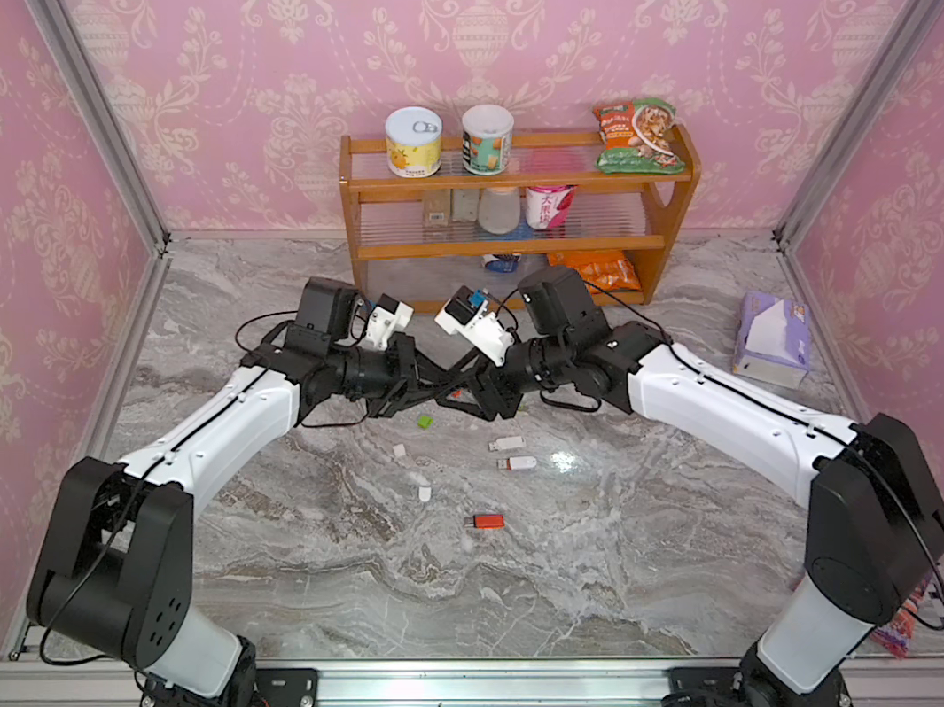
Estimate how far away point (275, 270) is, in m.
1.174
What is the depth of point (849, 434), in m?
0.486
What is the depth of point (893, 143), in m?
0.989
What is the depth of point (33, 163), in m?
0.901
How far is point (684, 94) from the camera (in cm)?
103.3
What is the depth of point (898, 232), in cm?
98.3
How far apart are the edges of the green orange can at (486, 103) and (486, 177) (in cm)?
9.8
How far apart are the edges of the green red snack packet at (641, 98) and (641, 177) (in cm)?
12.4
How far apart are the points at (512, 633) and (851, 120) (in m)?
0.920
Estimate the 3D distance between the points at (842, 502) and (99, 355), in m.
1.048
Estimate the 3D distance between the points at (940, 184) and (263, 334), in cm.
91.7
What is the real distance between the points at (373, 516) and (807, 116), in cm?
92.0
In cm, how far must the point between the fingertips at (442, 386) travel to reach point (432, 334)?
9.5
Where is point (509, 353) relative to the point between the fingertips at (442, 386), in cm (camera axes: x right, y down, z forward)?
7.5, -4.7, -7.1
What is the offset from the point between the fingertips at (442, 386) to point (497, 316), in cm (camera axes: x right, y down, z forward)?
6.1, -8.9, -7.8
